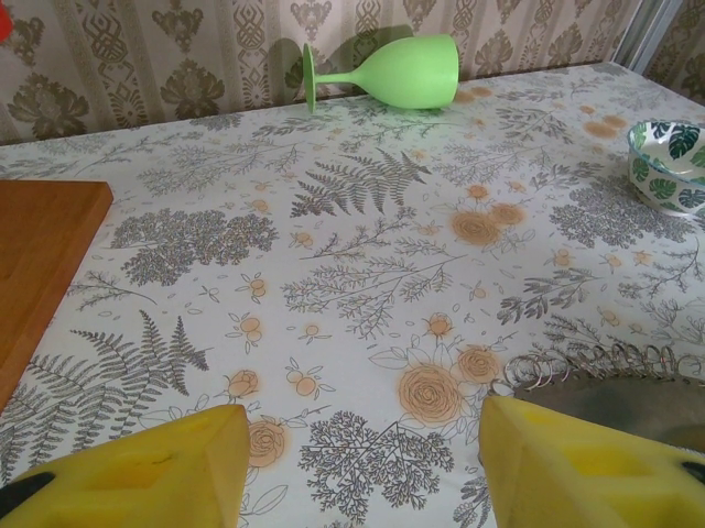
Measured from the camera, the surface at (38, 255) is 31 centimetres away.
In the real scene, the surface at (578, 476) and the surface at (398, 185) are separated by 38 centimetres, point to point.
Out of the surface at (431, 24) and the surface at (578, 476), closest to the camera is the surface at (578, 476).
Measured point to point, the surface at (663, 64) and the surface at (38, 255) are 90 centimetres apart.
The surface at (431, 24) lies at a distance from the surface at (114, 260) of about 47 centimetres.
